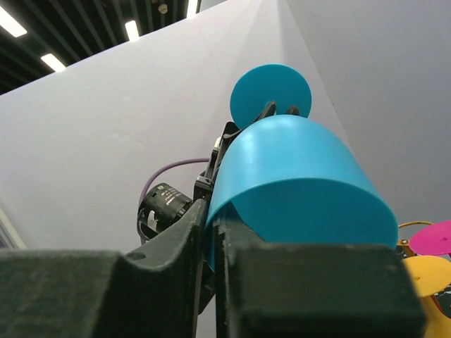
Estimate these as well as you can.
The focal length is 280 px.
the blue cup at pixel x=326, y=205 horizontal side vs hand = right
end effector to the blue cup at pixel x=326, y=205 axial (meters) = 0.006
